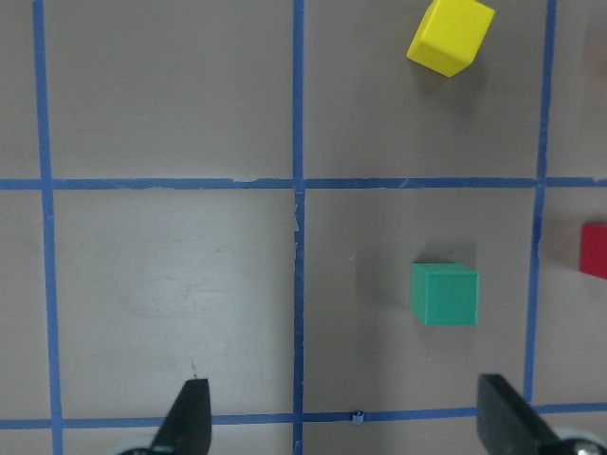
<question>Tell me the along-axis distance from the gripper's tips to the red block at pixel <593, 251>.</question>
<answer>~0.271 meters.</answer>
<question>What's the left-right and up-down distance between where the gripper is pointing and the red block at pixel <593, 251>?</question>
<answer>Right by 0.270 meters; up by 0.007 meters.</answer>
